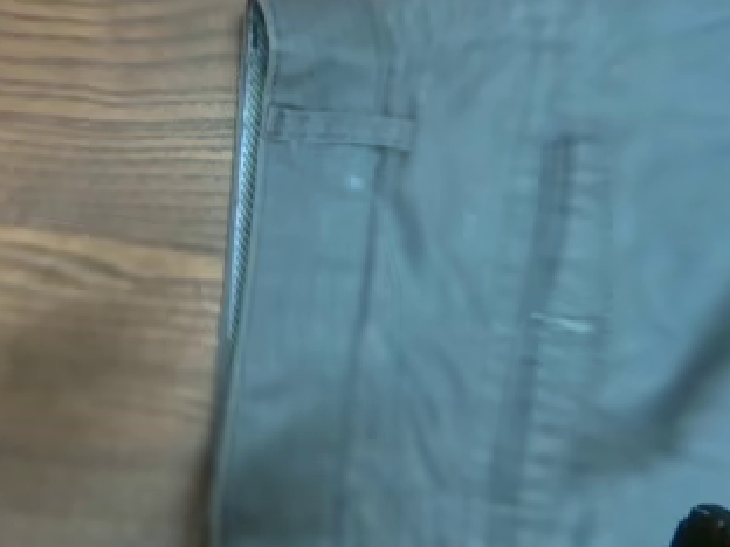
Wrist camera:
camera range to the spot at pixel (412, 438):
273 mm
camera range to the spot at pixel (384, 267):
269 mm
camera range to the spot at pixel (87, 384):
255 mm
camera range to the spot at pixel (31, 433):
252 mm
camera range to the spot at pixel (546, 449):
280 mm
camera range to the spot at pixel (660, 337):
273 mm
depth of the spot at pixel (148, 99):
262 mm
